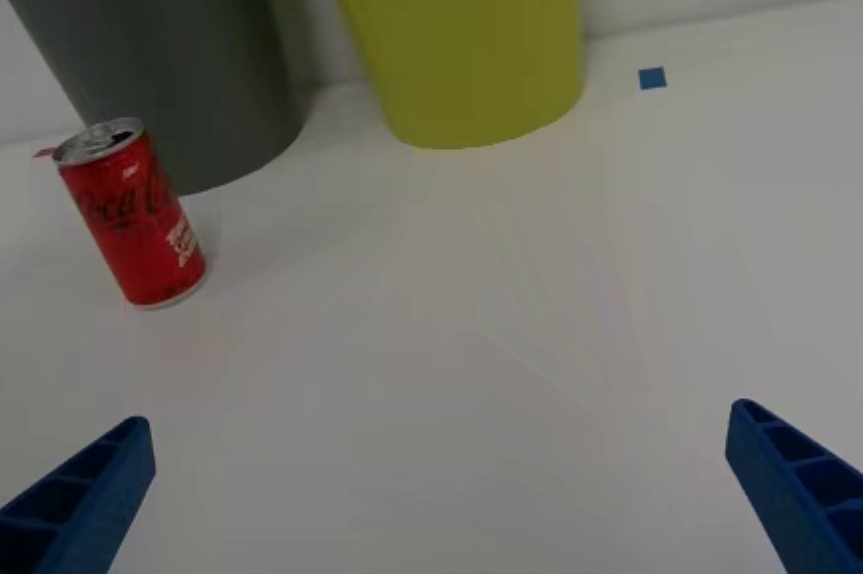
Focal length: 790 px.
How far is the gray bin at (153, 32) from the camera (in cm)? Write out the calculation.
Real size ≈ 16.2 cm
Edges: (49, 61), (268, 2)
Size in pixels = √((268 - 49)² + (61 - 2)²) = 227 px
Distance = focal length · real size / size in pixels = 790 · 16.2 / 227 = 56.4 cm
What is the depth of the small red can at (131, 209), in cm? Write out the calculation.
Real size ≈ 11.1 cm
Edges: (91, 128), (175, 297)
Size in pixels = √((175 - 91)² + (297 - 128)²) = 189 px
Distance = focal length · real size / size in pixels = 790 · 11.1 / 189 = 46.4 cm
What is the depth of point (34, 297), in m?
0.516
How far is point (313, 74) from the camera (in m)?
0.747
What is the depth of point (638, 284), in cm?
38.6
